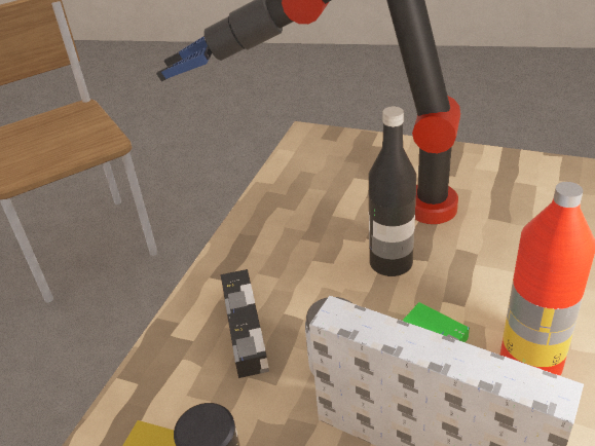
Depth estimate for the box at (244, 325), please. ~98.7cm.
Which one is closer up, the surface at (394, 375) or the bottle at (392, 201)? The surface at (394, 375).
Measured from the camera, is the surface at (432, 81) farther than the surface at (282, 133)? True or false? False.
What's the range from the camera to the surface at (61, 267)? ~226.9cm.
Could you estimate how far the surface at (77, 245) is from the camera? ~236.0cm.
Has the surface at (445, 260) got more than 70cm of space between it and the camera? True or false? True.
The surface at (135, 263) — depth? ~225.5cm.
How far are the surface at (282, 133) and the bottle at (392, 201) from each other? ~191.4cm.
